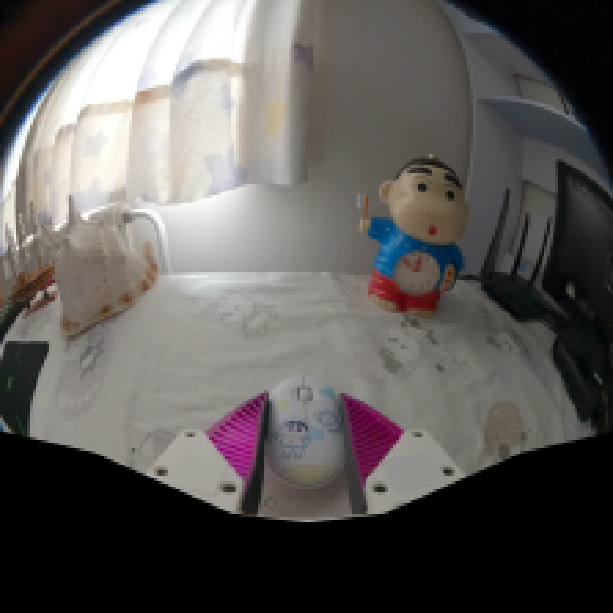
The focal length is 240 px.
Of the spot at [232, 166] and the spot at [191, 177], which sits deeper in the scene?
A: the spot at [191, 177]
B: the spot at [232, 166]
B: the spot at [232, 166]

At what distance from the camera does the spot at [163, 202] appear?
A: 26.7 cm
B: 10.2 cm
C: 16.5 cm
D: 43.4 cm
D: 43.4 cm

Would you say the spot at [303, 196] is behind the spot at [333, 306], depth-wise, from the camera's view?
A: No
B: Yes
B: Yes

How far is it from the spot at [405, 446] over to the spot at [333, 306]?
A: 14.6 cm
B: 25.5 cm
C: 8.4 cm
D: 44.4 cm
B: 25.5 cm

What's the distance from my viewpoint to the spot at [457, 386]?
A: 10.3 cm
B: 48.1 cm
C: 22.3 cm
C: 22.3 cm

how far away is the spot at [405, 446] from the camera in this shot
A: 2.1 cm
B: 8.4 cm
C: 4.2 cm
B: 8.4 cm

